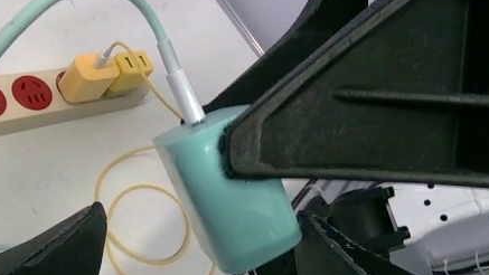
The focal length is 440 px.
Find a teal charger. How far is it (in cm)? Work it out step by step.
Location: (244, 224)
Edges: (199, 122), (263, 263)
Size in the image = √((263 - 199)² + (263 - 122)²) = 155 px
Actual size ≈ 4.2 cm
Depth = focal length × actual size / size in the image = 440 × 4.2 / 155 = 11.9 cm
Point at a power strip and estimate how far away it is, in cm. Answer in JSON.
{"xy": [12, 102], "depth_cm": 39.3}
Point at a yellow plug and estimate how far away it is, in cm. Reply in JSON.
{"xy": [85, 82], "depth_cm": 39.8}
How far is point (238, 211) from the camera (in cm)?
11.8
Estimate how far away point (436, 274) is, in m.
0.80
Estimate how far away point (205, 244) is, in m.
0.13
